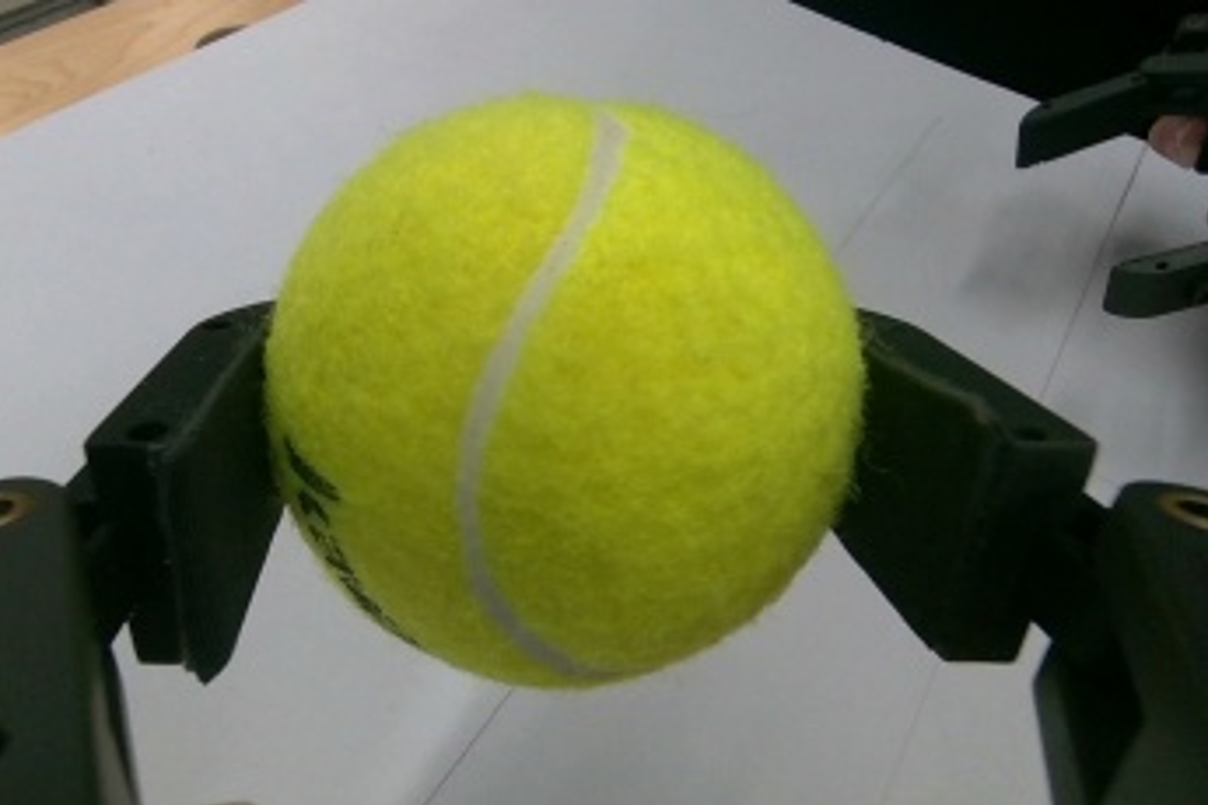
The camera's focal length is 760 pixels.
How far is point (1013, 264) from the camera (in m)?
0.333
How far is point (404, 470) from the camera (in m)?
0.060
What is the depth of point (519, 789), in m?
0.186
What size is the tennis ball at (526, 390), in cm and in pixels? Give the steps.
Real span ≈ 5.4 cm
Opposite edges: (267, 390), (859, 390)
Span in the image = 859 − 267 = 592 px
